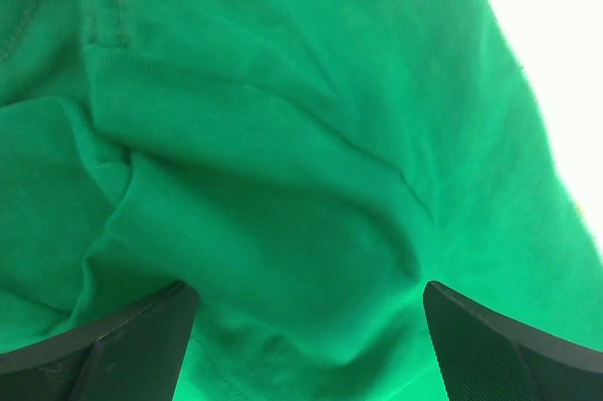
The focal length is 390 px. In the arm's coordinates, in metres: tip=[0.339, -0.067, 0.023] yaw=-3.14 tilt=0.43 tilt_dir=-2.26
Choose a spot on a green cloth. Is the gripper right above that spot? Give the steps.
Green cloth: pixel (312, 159)
Where the gripper would land: (306, 288)
Error right in the picture ~ 0.003 m
Error up in the picture ~ 0.051 m
Picture right, in the arm's axes = (cos(yaw), sin(yaw)) = (cos(-3.14), sin(-3.14)) = (-1.000, -0.002)
Picture up, in the arm's axes = (-sin(yaw), cos(yaw)) = (0.002, -1.000)
Move = error right * picture right + error up * picture up = 0.003 * (-1.000, -0.002) + 0.051 * (0.002, -1.000) = (-0.003, -0.051) m
New position = tip + move = (0.339, -0.067) + (-0.003, -0.051) = (0.336, -0.118) m
Length of the move = sqrt((-0.003)**2 + (-0.051)**2) = 0.051 m
Lined up (within 0.02 m)? 0.051 >= 0.02, so no
